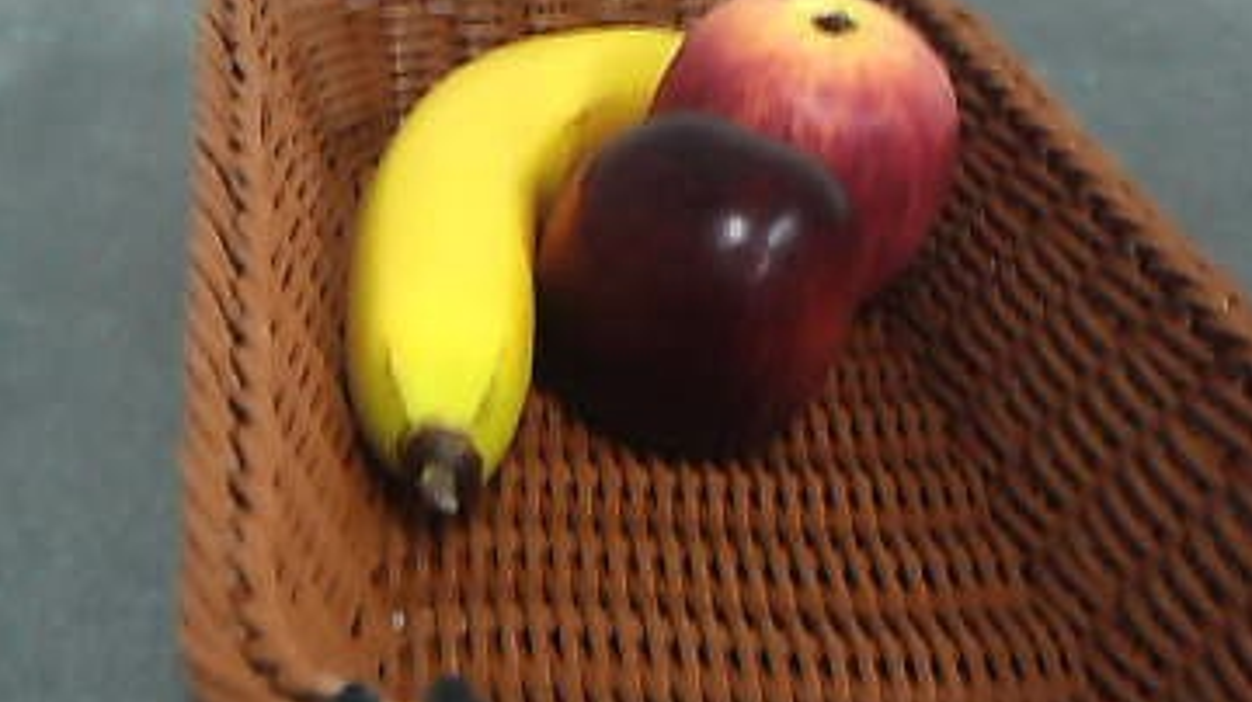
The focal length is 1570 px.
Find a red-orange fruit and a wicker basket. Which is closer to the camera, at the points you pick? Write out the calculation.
Red-orange fruit: pixel (832, 88), depth ≈ 33.0 cm
Wicker basket: pixel (314, 561), depth ≈ 23.9 cm
Depths: 23.9 < 33.0
Closer to the camera: wicker basket
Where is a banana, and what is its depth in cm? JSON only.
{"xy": [450, 245], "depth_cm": 30.4}
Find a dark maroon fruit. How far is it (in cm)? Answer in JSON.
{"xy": [693, 283], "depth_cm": 29.2}
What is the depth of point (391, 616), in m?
0.274
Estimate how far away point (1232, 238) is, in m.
0.457
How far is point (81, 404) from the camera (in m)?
0.332
